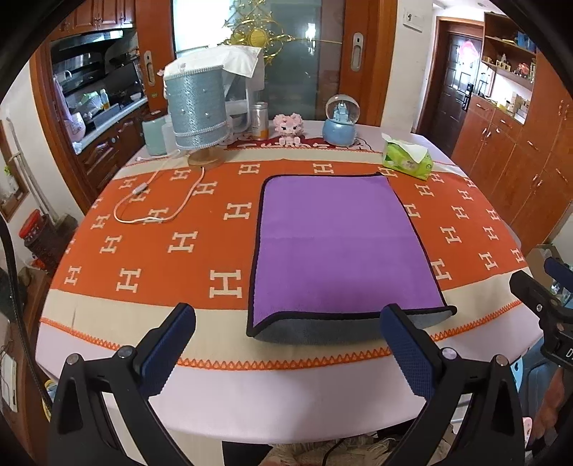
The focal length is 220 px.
1. Give me the depth of the grey underside at (322, 332). Answer in a sentence.
That's 0.238m.
2. Checking: how far is the small pink toy at (288, 125) from my camera right now? Answer in a sentence.
The camera is 0.547m from the small pink toy at (288, 125).
3. Give me the range from the camera to the orange cloth at (172, 251). Tell me briefly.
Maybe 0.334m.
4. Tell me if point (446, 246) is farther away than the table at (279, 398).
Yes.
5. Who's farther from the camera here, the purple towel at (337, 244) or the blue snow globe at (340, 122)? Answer in a sentence.
The blue snow globe is deeper.
6. Would you say the blue lamp at (197, 115) is behind the green tissue pack at (407, 160), depth-wise, from the camera's view?
No.
7. Which of these is closer to the viewer: point (154, 281) or point (258, 161)? Answer in a sentence.
Point (154, 281) is closer.
8. I need the actual distance from the grey underside at (322, 332) to the orange cloth at (172, 251), not the on-screen one. Tell me briefly.
Around 0.266m, point to point.
